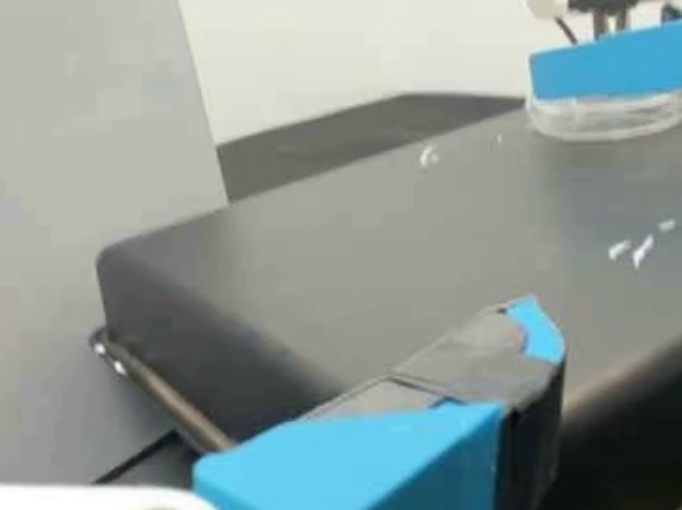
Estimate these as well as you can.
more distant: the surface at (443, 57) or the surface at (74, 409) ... The surface at (443, 57)
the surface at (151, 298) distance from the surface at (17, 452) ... 10.4cm
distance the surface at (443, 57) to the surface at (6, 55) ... 84.6cm
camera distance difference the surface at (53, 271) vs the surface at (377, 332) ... 13.4cm
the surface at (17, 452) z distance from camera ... 37.4cm
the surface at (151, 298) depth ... 32.6cm
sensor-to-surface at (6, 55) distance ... 35.3cm
